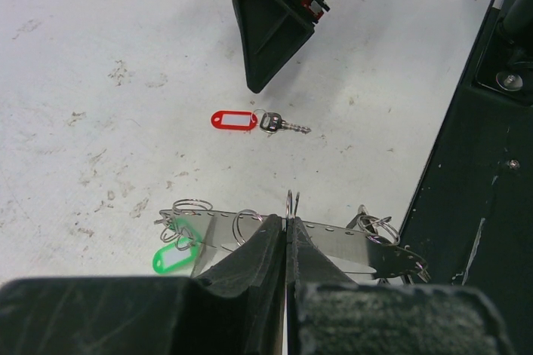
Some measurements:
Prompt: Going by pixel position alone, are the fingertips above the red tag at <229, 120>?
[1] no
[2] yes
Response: [1]

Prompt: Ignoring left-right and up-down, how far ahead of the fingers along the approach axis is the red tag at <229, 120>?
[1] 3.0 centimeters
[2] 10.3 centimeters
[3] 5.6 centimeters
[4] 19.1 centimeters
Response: [4]

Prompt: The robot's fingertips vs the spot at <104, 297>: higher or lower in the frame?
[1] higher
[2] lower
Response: [1]

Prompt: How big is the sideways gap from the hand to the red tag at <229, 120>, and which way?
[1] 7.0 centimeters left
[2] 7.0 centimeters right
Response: [1]

